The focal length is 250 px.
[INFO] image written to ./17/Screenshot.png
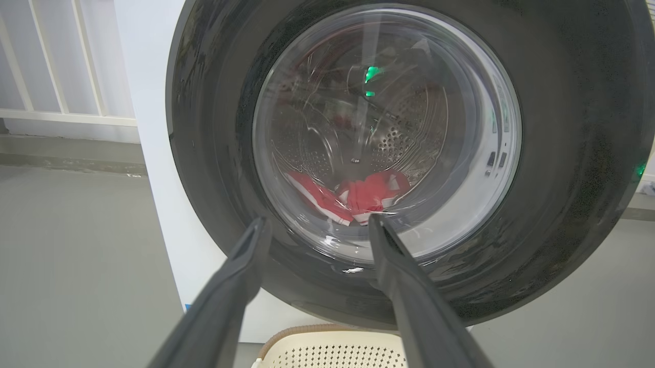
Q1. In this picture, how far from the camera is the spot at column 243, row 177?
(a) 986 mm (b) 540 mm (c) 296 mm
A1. c

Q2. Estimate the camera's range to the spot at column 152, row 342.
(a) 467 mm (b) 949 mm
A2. a

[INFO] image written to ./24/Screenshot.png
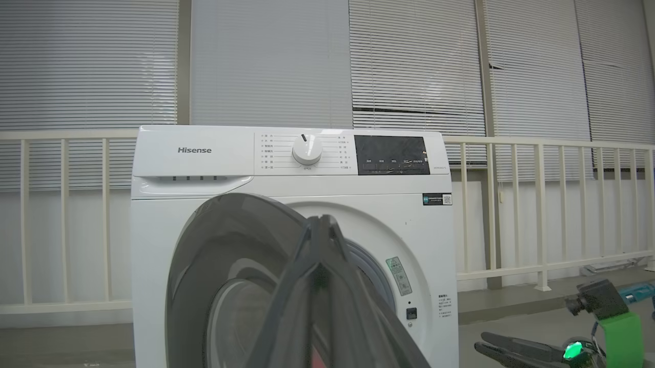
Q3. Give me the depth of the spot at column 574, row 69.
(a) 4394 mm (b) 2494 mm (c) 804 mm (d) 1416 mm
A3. d

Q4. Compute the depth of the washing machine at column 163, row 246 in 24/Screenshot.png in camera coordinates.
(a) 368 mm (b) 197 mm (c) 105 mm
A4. a

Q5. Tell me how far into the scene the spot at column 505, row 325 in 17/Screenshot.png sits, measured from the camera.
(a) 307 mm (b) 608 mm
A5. b

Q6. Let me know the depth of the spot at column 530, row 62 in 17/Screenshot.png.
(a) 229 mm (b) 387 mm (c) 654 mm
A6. a

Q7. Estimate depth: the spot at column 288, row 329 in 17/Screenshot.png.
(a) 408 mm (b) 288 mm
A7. a

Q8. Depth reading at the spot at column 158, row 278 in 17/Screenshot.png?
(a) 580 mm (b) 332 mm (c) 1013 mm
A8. a

